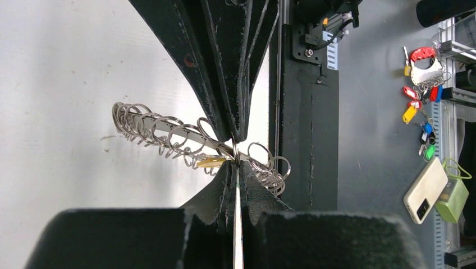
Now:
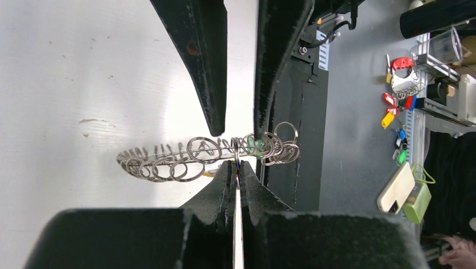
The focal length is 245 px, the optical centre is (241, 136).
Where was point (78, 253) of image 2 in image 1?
on the gripper
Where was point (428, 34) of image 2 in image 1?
[452, 19]
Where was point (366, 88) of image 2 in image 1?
[383, 84]
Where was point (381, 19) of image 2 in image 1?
[394, 11]
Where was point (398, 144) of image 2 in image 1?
[424, 139]
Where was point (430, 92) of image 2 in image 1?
[459, 81]
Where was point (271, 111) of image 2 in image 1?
[281, 115]
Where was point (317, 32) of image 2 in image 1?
[324, 32]
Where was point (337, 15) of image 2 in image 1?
[343, 14]
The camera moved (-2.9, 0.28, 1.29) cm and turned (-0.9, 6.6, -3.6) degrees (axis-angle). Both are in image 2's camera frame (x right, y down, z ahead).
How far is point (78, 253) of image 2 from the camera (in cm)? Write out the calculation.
Same point in image 1: it moves with the camera, so can't triangulate
Estimated depth: about 3.0 cm
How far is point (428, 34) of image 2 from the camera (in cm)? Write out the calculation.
Same point in image 1: (452, 19)
Lens distortion: small
Corrected for the turn = (452, 19) rotated by (0.9, -6.6, 3.6) degrees = (415, 36)
Parallax in x = 415 - 428 = -13 px
Pixels from centre = 415 - 241 = 174 px
Depth = (focal length * move right - pixels from centre * move ahead) / parallax = (245 * (-2.9) - 174 * 1.29) / (-13) = (-710.5 - 224.46) / (-13) = -934.96 / (-13) = 71.9 cm
